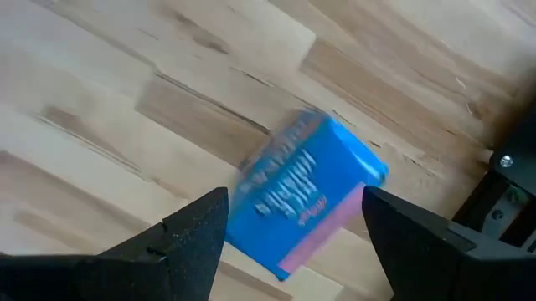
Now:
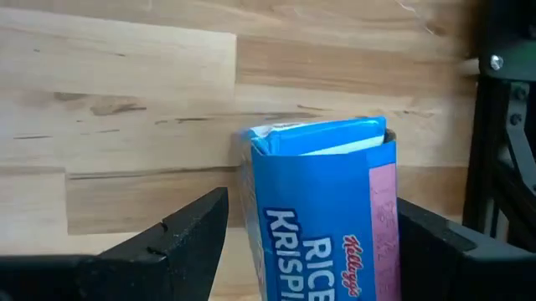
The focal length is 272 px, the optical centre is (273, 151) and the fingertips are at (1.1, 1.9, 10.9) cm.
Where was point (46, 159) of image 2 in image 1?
[147, 52]
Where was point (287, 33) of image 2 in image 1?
[353, 52]
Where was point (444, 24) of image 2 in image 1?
[484, 111]
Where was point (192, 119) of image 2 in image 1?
[254, 78]
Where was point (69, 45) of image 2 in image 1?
out of view
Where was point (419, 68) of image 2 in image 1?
[442, 133]
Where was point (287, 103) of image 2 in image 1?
[326, 104]
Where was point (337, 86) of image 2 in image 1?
[370, 112]
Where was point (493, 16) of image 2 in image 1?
[525, 124]
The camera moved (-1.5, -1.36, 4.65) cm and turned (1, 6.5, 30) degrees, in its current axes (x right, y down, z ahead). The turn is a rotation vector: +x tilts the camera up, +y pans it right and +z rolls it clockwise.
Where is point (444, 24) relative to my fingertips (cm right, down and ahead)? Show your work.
Match in image 1: (484, 111)
Lens distortion: small
With the camera's turn undone = (484, 111) rotated by (-1, -6.5, -30) degrees = (396, 33)
Shift in x = 396 - 444 = -48 px
Pixels from centre = 396 - 273 = 123 px
Depth = (focal length · move right - pixels from centre · move ahead) / shift = (272 · (-1.5) - 123 · 4.65) / (-48) = (-408 - 571.95) / (-48) = -979.95 / (-48) = 20.4 cm
Right of the camera ≈ 13.0 cm
Down from the camera ≈ -9.6 cm
Offset = (right, down, depth) - fingertips = (13.0, -9.6, 20.4) - (1.1, 1.9, 10.9) = (11.9, -11.5, 9.5) cm
Between the fingers? no
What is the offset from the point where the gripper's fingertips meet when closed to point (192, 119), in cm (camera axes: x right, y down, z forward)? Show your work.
Match in image 1: (254, 78)
Lens distortion: small
With the camera's turn undone = (254, 78) rotated by (-1, -6.5, -30) degrees = (191, 109)
Shift in y = 109 - 119 = -10 px
Pixels from centre = 109 - 151 = -42 px
Depth = (focal length · move down - pixels from centre · move ahead) / shift = (272 · (-1.36) - (-42) · 4.65) / (-10) = (-369.92 - (-195.3)) / (-10) = -174.62 / (-10) = 17.5 cm
Right of the camera = (x - centre x) · depth / focal length = (192 - 273) · 17.5 / 272 = -5.2 cm
Down from the camera = (y - centre y) · depth / focal length = (119 - 151) · 17.5 / 272 = -2.1 cm
Offset = (right, down, depth) - fingertips = (-5.2, -2.1, 17.5) - (1.1, 1.9, 10.9) = (-6.3, -4.0, 6.6) cm
Between the fingers? no
